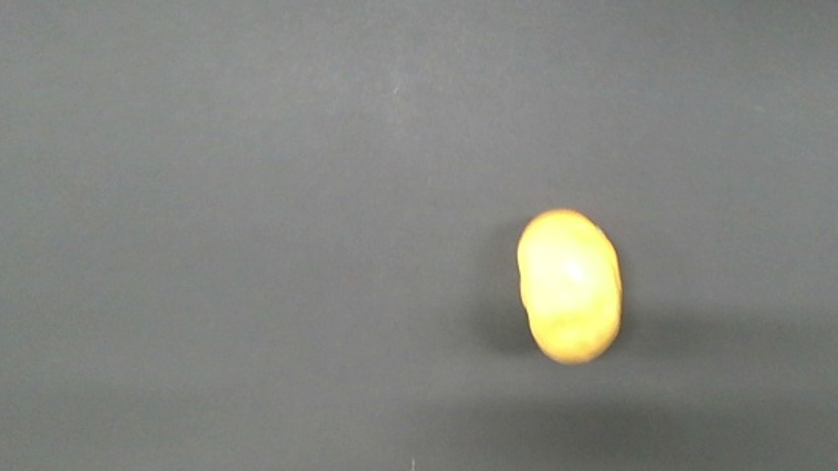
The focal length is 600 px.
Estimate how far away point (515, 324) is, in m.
0.416
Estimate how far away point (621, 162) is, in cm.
39.4
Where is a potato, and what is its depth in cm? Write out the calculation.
Position in the image: (569, 287)
Opposite edges: (564, 210), (578, 363)
Size in the image = sqrt((578 - 564)^2 + (363 - 210)^2) = 154 px
Physical size ≈ 9.6 cm
Depth = focal length * physical size / size in the image = 600 * 9.6 / 154 = 37.4 cm
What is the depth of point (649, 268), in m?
0.405
